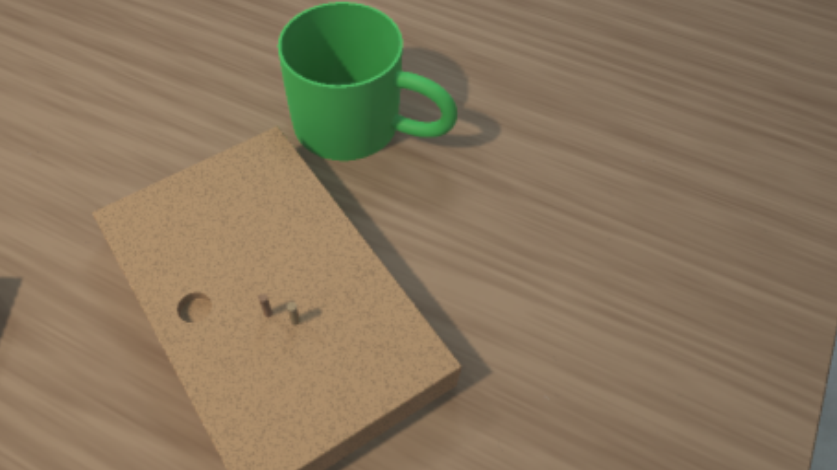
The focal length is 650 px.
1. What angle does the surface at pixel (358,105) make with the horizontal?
90 deg
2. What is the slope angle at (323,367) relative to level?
0 deg
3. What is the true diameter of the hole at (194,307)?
2 cm
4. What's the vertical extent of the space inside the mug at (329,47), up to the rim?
6 cm
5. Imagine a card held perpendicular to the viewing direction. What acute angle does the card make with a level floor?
34 deg
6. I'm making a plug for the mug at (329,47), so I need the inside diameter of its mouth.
7 cm
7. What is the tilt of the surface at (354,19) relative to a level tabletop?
90 deg
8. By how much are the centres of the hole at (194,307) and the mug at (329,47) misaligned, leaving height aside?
18 cm
